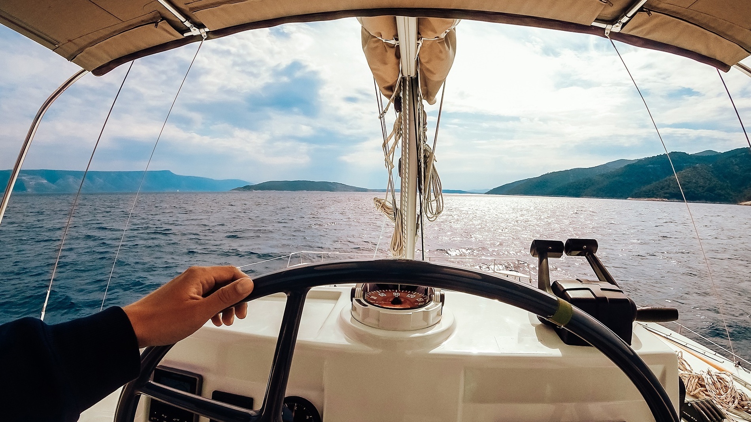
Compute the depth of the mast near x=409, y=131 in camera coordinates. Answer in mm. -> The distance from the camera to the mast near x=409, y=131 is 2647 millimetres.
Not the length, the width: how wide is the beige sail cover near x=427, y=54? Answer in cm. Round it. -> The true width of the beige sail cover near x=427, y=54 is 53 centimetres.
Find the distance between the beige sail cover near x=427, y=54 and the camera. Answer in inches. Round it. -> The range from the camera to the beige sail cover near x=427, y=54 is 97 inches.
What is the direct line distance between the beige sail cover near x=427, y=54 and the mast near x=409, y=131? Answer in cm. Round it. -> The distance of the beige sail cover near x=427, y=54 from the mast near x=409, y=131 is about 50 centimetres.
